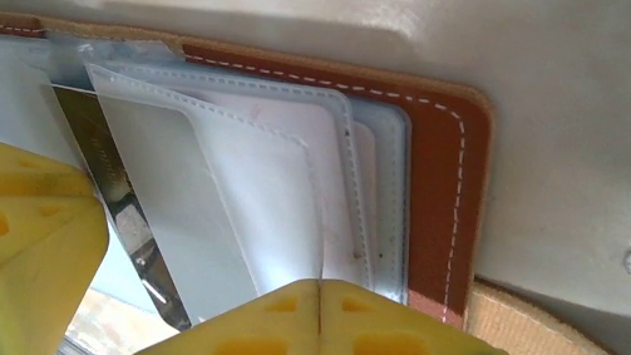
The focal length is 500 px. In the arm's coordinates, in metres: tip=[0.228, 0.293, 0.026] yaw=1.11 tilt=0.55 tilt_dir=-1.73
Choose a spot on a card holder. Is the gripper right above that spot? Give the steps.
Card holder: pixel (434, 164)
Where the gripper would land: (337, 281)
Offset right in the image ~ 0.013 m
Offset up in the image ~ 0.032 m
Image right, in the arm's axes = (cos(yaw), sin(yaw)) = (cos(1.11), sin(1.11)) = (0.445, 0.896)
Image up, in the arm's axes = (-sin(yaw), cos(yaw)) = (-0.896, 0.445)
Move = offset right * image right + offset up * image up = 0.013 * (0.445, 0.896) + 0.032 * (-0.896, 0.445) = (-0.023, 0.026) m
Target = tip + move = (0.228, 0.293) + (-0.023, 0.026) = (0.205, 0.319) m
Distance to move = sqrt((-0.023)**2 + 0.026**2) = 0.035 m
Lined up (within 0.02 m)? 0.035 >= 0.02, so no
